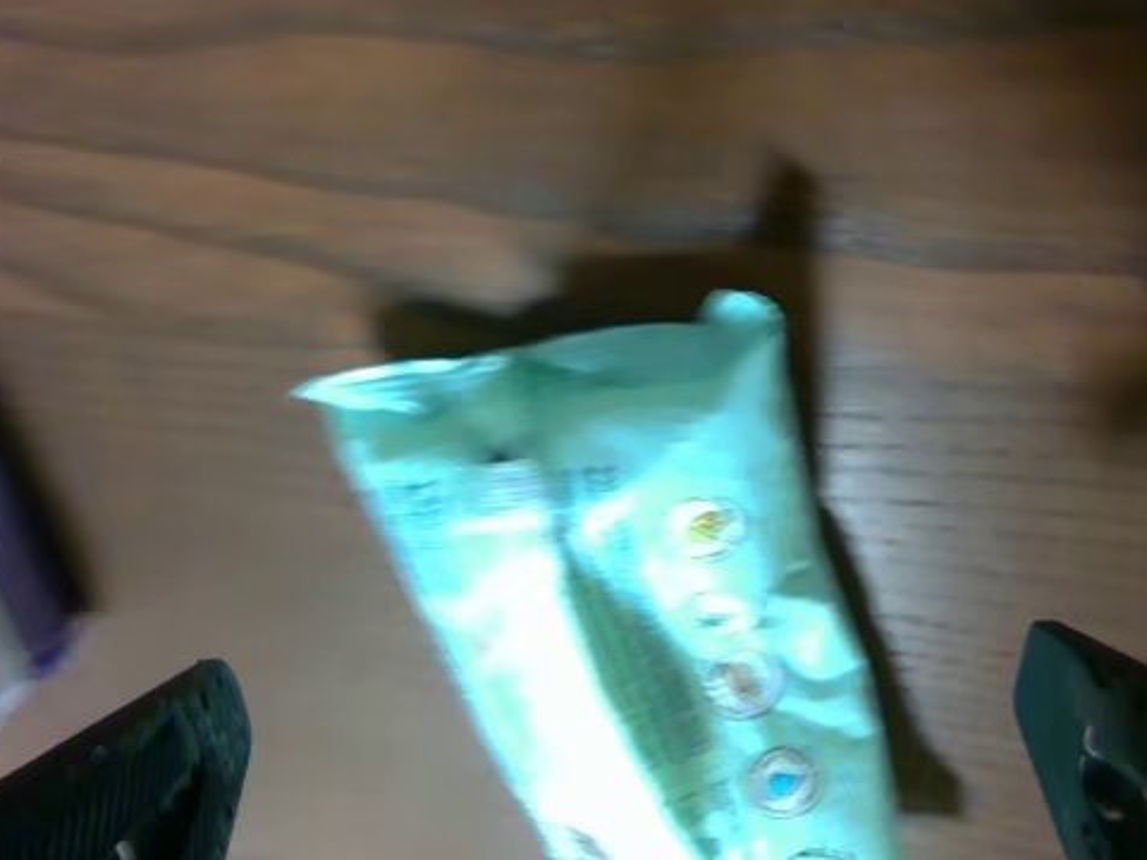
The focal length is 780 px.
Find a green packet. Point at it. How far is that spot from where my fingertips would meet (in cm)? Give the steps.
Where the fingertips would meet: pixel (605, 711), depth ≈ 9.5 cm
Green packet: pixel (574, 467), depth ≈ 11.2 cm
Ahead = object depth − fingertip depth = 11.2 − 9.5 = 1.7 cm
Right of the fingertips ≈ -0.5 cm
Down from the fingertips ≈ -2.9 cm
Total distance = √(ahead² + right² + down²) = √(1.7² + (-0.5)² + (-2.9)²) = 3.4 cm
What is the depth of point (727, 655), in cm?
12.1
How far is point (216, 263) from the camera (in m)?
0.151
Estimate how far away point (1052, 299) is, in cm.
10.7
